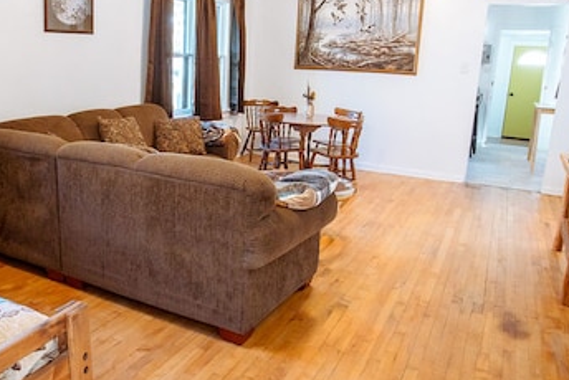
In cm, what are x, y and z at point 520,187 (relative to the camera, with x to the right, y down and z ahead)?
(265, -4, 633)

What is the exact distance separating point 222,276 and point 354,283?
1215 millimetres

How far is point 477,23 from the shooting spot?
607 cm

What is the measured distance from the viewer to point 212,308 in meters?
2.52

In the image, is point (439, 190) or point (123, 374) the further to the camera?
point (439, 190)

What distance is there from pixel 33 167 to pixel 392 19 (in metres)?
4.89

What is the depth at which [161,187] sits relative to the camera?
2424 millimetres

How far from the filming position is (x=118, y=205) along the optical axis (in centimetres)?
256

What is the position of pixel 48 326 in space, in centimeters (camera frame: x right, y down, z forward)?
(-73, 42, 149)

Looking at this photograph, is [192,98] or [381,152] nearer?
[192,98]

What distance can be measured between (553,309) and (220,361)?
206 centimetres

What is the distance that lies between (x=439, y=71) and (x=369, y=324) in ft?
13.9

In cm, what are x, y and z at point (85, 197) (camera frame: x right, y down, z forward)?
(-109, 4, 263)

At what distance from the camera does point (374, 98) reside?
6.62m

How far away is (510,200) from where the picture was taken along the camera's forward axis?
572cm

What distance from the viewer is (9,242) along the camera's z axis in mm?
3027

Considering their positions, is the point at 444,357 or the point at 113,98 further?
the point at 113,98

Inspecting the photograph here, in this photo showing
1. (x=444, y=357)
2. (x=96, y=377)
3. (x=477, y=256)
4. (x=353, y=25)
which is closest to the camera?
(x=96, y=377)

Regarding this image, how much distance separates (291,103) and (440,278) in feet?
13.2

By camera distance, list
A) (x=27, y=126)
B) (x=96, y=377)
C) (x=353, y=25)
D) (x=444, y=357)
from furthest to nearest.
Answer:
(x=353, y=25), (x=27, y=126), (x=444, y=357), (x=96, y=377)

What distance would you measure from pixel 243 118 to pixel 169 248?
4.76 meters

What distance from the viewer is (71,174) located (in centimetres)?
263

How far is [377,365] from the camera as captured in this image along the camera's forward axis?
2.52 meters
